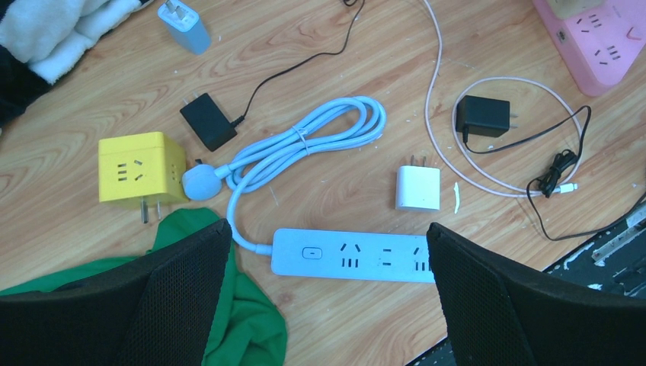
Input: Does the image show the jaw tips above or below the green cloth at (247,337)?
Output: above
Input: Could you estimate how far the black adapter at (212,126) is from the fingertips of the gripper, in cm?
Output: 23.4
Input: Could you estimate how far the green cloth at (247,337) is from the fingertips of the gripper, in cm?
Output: 19.0
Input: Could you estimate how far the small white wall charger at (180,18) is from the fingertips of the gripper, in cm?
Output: 31.5
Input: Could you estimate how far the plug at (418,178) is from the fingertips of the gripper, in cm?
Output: 20.2
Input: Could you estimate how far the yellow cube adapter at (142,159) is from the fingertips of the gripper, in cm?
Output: 22.3
